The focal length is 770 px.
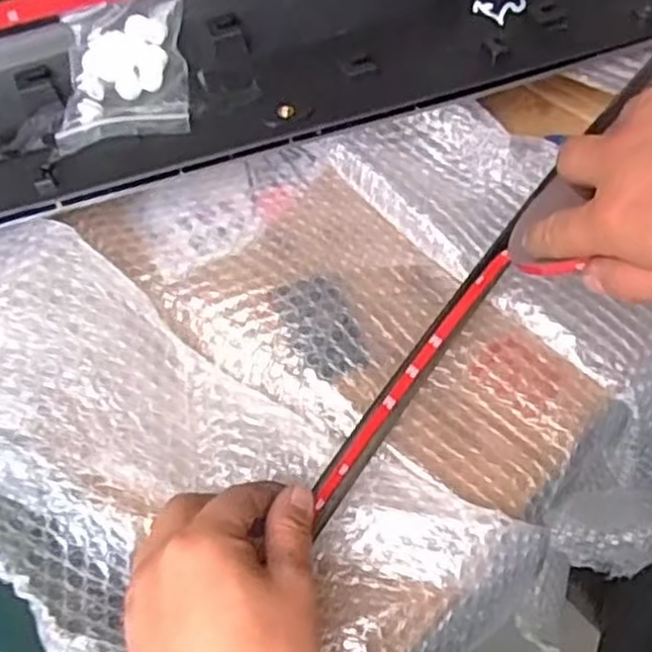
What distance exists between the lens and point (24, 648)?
14.04 inches

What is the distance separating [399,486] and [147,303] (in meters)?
0.17

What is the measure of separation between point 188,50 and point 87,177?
0.11 meters

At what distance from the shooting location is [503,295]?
0.45 m

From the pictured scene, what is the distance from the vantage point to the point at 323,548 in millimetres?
372

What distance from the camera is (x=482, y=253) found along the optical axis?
0.46 metres

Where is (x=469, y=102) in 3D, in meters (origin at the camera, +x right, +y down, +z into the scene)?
(0.094, -0.145, 0.510)

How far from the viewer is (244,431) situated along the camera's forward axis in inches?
15.80

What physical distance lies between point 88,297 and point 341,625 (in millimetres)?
212

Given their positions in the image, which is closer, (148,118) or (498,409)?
(498,409)

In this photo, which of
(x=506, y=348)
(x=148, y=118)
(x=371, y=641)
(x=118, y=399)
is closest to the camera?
(x=371, y=641)

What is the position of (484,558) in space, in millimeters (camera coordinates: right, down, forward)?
(78, 114, 368)

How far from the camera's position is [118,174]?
1.541ft

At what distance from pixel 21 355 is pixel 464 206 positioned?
26.6 centimetres

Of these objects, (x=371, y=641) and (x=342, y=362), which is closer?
(x=371, y=641)

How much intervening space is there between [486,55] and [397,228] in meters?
0.13

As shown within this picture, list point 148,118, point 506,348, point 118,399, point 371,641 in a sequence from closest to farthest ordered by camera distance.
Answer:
point 371,641 → point 118,399 → point 506,348 → point 148,118

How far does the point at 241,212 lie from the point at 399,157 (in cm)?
10.8

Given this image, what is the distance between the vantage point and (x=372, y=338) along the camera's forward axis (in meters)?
0.43

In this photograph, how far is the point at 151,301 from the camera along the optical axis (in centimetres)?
44.0

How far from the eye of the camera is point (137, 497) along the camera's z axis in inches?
14.94

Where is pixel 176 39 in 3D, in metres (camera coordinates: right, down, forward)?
(-0.094, -0.181, 0.513)
